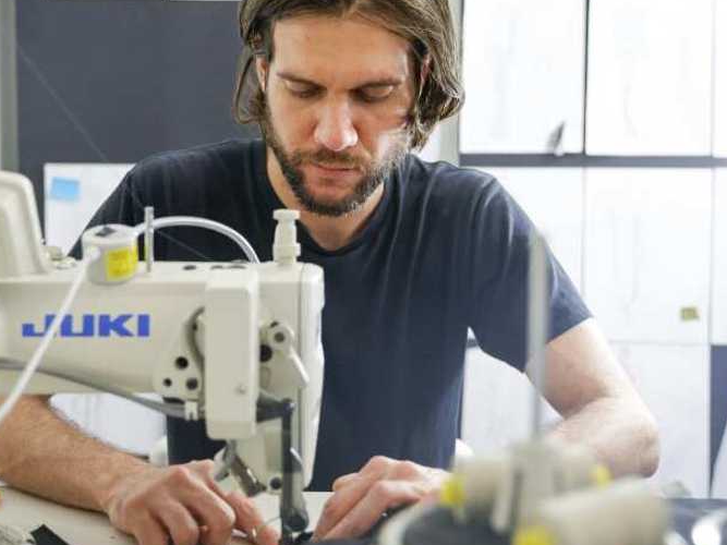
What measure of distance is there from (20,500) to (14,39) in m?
1.66

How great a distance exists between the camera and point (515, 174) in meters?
2.83

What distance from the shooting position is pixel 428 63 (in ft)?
5.81

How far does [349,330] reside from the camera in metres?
1.86

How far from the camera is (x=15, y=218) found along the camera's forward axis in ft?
3.72

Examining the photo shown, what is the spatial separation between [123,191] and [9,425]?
479mm

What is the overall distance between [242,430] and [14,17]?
2.00 meters

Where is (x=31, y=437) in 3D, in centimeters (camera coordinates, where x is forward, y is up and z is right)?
(153, -22, -45)

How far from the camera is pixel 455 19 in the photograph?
110 inches

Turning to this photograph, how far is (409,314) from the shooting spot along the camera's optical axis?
187 centimetres

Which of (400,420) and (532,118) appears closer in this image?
(400,420)

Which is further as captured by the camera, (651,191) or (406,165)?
(651,191)

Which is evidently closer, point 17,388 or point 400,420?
point 17,388

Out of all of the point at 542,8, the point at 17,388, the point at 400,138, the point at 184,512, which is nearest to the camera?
the point at 17,388

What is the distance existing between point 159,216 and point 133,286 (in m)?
0.75

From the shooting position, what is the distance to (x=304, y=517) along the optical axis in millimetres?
1195

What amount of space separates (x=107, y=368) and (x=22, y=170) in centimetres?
185

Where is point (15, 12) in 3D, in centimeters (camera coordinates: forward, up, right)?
(282, 65, -87)

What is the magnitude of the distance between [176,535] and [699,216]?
1887mm

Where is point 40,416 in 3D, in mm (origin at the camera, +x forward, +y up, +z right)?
(1600, -203, -453)

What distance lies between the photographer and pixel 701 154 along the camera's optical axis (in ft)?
9.18

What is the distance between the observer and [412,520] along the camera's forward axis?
71 centimetres

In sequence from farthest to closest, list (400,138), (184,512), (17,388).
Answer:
(400,138) → (184,512) → (17,388)
